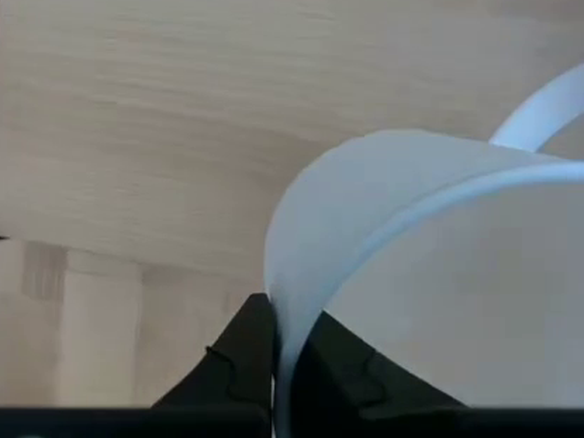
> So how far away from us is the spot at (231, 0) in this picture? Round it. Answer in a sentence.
The distance between the lens and the spot at (231, 0) is 0.19 meters.
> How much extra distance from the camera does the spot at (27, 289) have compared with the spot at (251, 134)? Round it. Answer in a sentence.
The distance from the camera to the spot at (27, 289) exceeds that to the spot at (251, 134) by 0.05 meters.
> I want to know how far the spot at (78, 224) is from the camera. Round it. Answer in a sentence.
The range from the camera to the spot at (78, 224) is 0.20 meters.
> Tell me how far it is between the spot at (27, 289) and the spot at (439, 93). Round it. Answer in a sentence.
The distance from the spot at (27, 289) to the spot at (439, 93) is 0.24 meters.
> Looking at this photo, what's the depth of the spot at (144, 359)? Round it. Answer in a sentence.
From the look of it, the spot at (144, 359) is 0.26 meters from the camera.
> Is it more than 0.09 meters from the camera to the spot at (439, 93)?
yes
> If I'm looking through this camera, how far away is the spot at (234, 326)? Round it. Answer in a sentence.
The estimated depth of the spot at (234, 326) from the camera is 0.08 meters.
